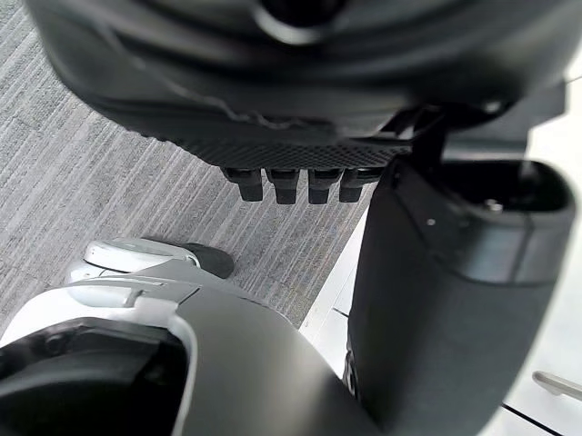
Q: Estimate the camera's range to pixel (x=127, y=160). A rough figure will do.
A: 50 centimetres
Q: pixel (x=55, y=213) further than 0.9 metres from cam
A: Nope
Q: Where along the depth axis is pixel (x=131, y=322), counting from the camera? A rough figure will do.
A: 6 centimetres
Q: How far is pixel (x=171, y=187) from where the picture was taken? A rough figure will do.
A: 53 centimetres
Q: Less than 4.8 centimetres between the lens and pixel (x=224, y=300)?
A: Nope
